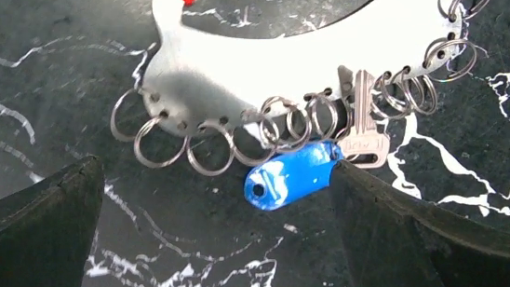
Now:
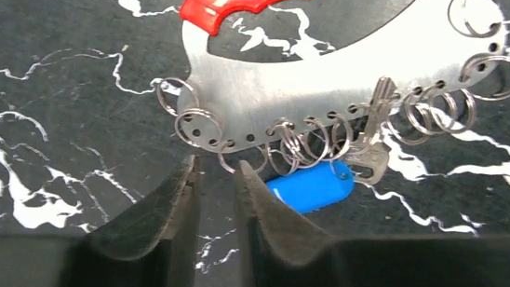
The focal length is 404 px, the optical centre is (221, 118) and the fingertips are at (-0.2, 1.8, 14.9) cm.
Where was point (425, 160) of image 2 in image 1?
[422, 189]
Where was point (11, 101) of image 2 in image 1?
out of view
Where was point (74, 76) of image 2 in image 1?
[84, 70]
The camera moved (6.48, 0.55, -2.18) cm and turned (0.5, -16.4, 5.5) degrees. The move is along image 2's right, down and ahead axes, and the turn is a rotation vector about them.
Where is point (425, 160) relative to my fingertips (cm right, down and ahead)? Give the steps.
Same point in image 1: (422, 189)
Lens distortion: small
Corrected for the turn = (422, 189) rotated by (-0.5, 16.4, -5.5) degrees = (604, 179)
Shift in x = 604 - 425 = 179 px
Pixels from centre = 604 - 221 = 383 px
Depth = (focal length * move right - pixels from centre * move ahead) / shift = (404 * 6.48 - 383 * (-2.18)) / 179 = (2617.92 - (-834.94)) / 179 = 3452.86 / 179 = 19.3 cm
Right of the camera = (x - centre x) * depth / focal length = (425 - 221) * 19.3 / 404 = 9.7 cm
Down from the camera = (y - centre y) * depth / focal length = (160 - 118) * 19.3 / 404 = 2.0 cm
From the fingertips = (right, down, depth) - fingertips = (9.7, 2.0, 19.3) - (-0.2, 1.8, 14.9) = (9.9, 0.2, 4.4) cm
Between the fingers? no
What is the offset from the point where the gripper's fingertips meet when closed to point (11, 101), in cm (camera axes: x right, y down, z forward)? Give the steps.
Same point in image 1: out of view, so can't triangulate
Estimated depth ≈ 21.0 cm
Right of the camera = (x - centre x) * depth / focal length = (11 - 221) * 21.0 / 404 = -10.9 cm
Down from the camera = (y - centre y) * depth / focal length = (101 - 118) * 21.0 / 404 = -0.9 cm
From the fingertips = (right, down, depth) - fingertips = (-10.9, -0.9, 21.0) - (-0.2, 1.8, 14.9) = (-10.7, -2.7, 6.1) cm
Between the fingers? no
